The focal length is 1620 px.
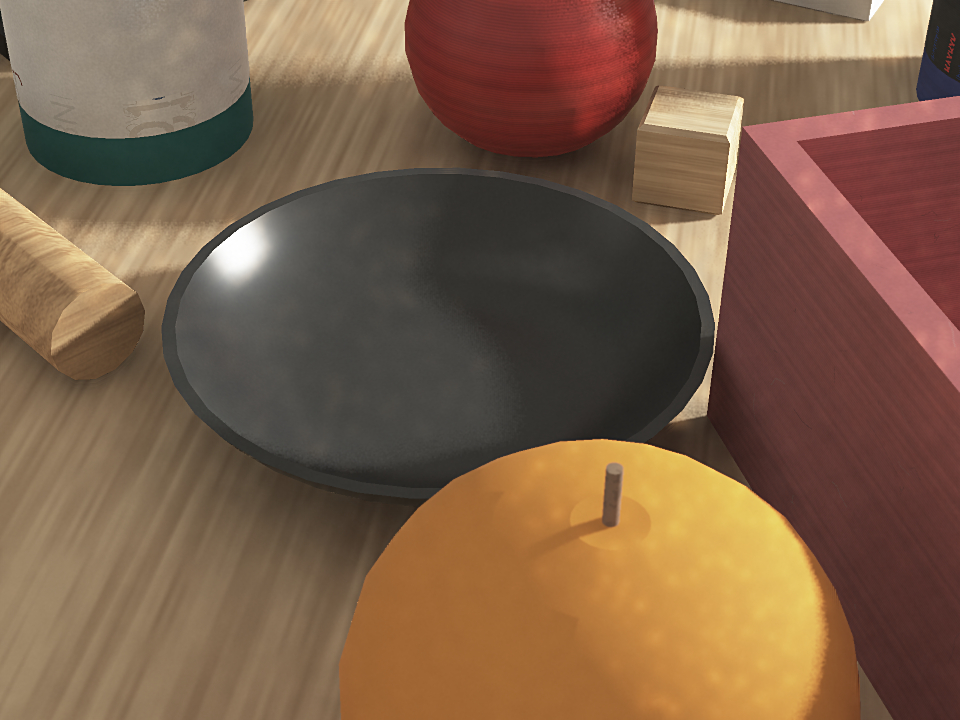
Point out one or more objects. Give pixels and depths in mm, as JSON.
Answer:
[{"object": "bowl", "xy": [433, 328], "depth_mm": 387}]

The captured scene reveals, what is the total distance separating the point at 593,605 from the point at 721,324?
0.457ft

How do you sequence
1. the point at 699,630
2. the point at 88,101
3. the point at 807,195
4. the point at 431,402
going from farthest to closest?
the point at 88,101, the point at 431,402, the point at 807,195, the point at 699,630

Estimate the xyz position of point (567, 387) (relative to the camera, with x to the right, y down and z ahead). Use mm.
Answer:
(20, 6, 370)

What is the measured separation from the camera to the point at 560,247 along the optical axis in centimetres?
39.8

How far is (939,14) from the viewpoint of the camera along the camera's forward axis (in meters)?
0.464

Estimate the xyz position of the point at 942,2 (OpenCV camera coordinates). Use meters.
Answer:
(0.132, -0.102, 0.461)

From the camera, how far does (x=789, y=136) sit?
319 mm

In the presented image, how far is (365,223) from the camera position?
1.322 ft

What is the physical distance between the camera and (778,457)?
1.090 ft

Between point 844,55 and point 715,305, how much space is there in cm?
14.4

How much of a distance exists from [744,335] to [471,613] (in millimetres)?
132

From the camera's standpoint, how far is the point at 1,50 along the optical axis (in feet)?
1.631

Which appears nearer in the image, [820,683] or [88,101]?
[820,683]

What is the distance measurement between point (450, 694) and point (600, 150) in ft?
0.860

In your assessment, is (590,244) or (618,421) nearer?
(618,421)

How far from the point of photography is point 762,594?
230 millimetres

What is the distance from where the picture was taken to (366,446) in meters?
0.353
